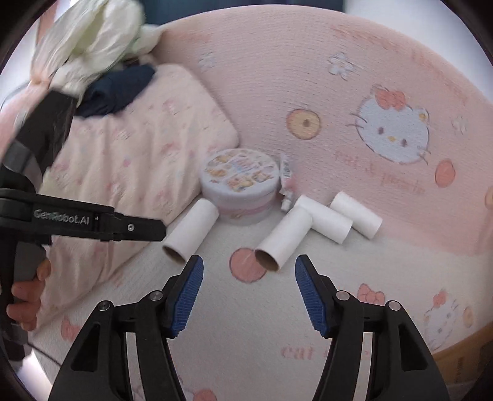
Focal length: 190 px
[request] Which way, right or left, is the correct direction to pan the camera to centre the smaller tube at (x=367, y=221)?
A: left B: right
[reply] B: right
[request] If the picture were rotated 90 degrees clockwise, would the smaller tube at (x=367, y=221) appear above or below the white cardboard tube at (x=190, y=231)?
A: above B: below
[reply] B: below
